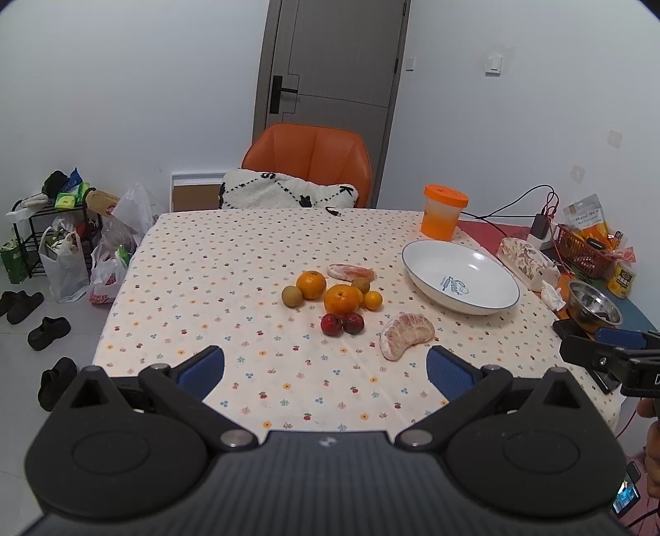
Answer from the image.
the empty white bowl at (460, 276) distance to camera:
505 millimetres
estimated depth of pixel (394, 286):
464 millimetres
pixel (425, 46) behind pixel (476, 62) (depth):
300 millimetres
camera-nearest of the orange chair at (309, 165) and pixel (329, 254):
pixel (329, 254)
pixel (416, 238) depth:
636 millimetres
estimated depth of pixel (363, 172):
1038 millimetres
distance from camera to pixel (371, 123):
1826 millimetres
